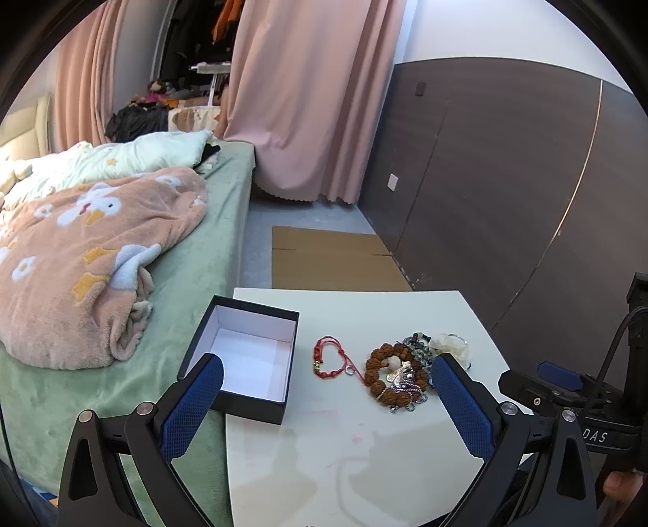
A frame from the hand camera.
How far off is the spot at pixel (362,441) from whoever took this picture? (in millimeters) around 231 millimeters
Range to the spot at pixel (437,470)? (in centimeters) around 20.6 centimeters
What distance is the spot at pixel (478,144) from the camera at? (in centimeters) around 73.6 centimeters
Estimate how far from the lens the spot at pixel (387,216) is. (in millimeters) around 1454 millimeters
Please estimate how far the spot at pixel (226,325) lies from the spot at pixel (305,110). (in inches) around 57.8 inches
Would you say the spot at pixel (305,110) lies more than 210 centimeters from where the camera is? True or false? false
